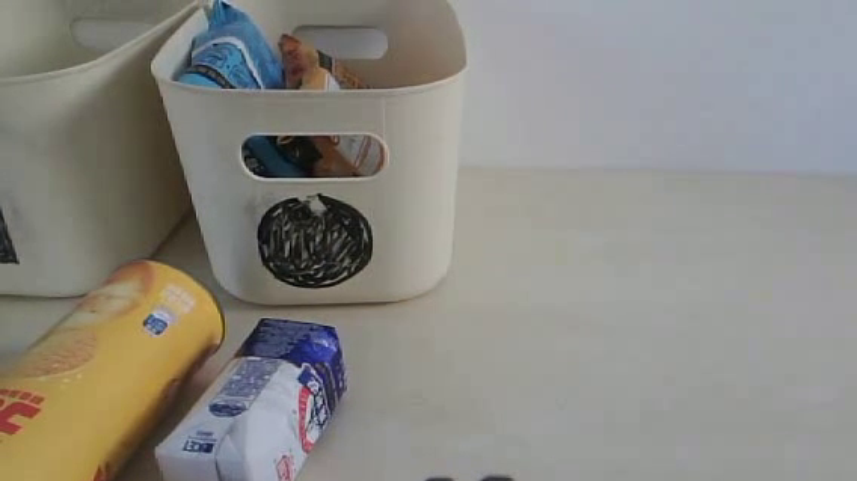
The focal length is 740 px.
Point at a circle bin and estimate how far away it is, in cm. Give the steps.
Pixel: (394, 214)
Endpoints: (180, 152), (457, 152)
Apparent span = 457 - 180 = 277 px
Real span ≈ 15.7 cm
Distance = focal length × real span / apparent span = 740 × 15.7 / 277 = 41.9 cm
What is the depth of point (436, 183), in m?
0.447
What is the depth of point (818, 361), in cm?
44.7
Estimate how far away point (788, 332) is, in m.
0.471
